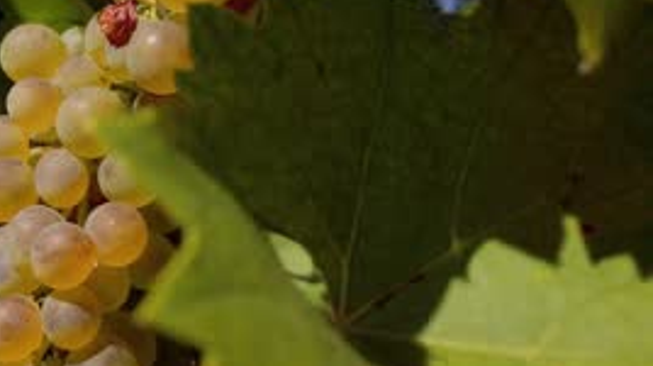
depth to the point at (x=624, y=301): 38.2 cm
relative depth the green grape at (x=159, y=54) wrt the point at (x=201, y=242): 9.7 cm
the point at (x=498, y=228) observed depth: 39.6 cm
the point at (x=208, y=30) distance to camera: 38.4 cm
